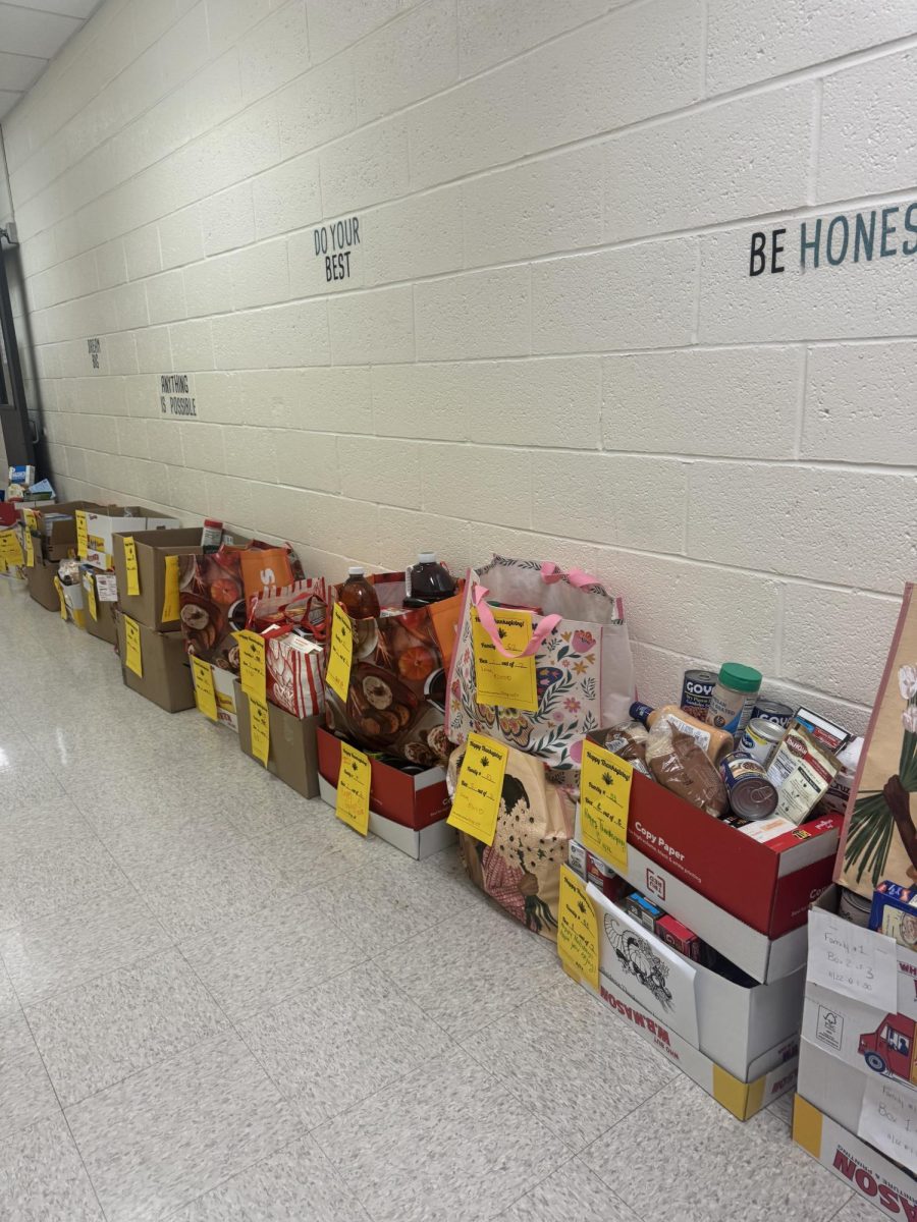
Estimate the distance that separates the white cardboard box located at (715, 922) and the reusable shopping bag located at (524, 842). (in m) Answer: Roughly 0.42 m.
Looking at this photo, is the cardboard box located at (732, 862) or the brown cardboard box located at (286, 745) farther from where the picture was taken? Answer: The brown cardboard box.
how far apart the yellow paper tag located at (605, 804) and the brown cardboard box located at (286, 745)
(in m) Answer: Roughly 1.00 m.
